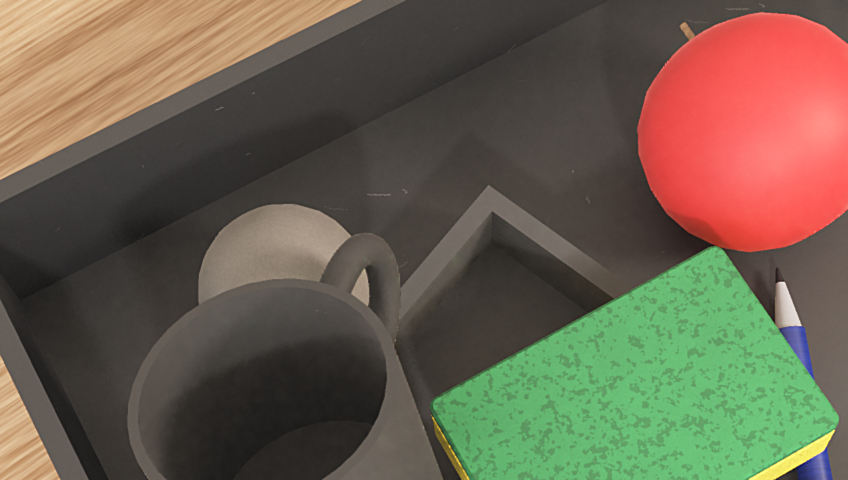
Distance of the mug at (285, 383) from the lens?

507 mm

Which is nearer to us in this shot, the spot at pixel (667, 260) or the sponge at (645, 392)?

The sponge at (645, 392)

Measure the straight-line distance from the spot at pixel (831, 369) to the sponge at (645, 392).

96 mm

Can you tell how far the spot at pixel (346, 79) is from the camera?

566 mm

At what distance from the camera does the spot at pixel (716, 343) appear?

507 mm

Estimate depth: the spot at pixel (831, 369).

565 mm

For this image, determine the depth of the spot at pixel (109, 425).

564 mm

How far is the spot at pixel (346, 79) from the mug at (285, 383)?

116 mm

